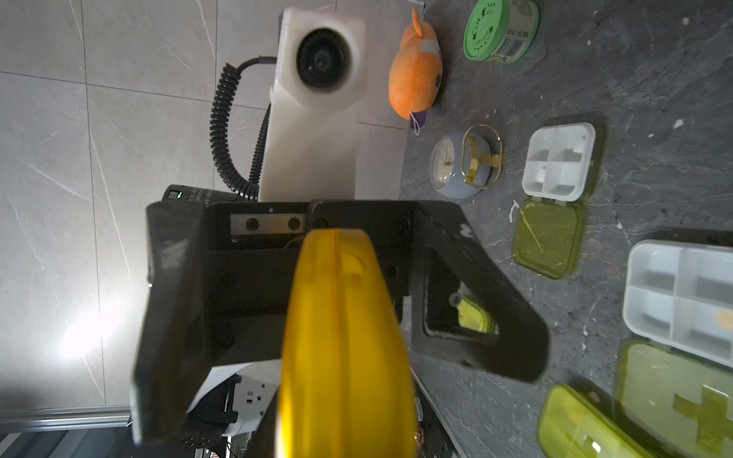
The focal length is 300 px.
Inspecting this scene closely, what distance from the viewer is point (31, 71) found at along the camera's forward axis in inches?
20.73

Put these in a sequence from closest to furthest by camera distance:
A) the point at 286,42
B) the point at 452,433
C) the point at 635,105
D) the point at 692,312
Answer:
the point at 286,42
the point at 692,312
the point at 635,105
the point at 452,433

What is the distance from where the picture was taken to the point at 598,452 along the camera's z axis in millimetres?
266

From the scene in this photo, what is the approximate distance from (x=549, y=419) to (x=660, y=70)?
292mm

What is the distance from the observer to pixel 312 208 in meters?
0.129

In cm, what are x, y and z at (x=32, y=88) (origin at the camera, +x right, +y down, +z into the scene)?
(-66.9, -26.2, 53.2)

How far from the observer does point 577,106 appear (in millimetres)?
317

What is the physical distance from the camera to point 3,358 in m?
0.609

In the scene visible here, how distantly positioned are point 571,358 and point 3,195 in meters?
0.998

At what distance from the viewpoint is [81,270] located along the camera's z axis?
62.2 cm

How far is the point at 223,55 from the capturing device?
0.619 m

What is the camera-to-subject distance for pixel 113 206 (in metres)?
0.615

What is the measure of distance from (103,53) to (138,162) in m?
0.207

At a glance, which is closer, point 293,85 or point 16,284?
point 293,85

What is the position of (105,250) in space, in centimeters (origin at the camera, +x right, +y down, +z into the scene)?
(-59.2, 4.5, 62.8)

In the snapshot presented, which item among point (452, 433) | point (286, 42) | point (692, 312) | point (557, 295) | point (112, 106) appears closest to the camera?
point (286, 42)

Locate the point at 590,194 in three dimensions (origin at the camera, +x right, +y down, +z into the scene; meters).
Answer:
(0.206, -0.031, 0.303)

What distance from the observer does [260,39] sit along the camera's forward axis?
63.3 cm

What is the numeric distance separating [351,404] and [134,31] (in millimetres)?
802

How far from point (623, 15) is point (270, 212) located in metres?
0.347

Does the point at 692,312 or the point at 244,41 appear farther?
the point at 244,41

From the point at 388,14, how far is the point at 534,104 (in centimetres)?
48.7
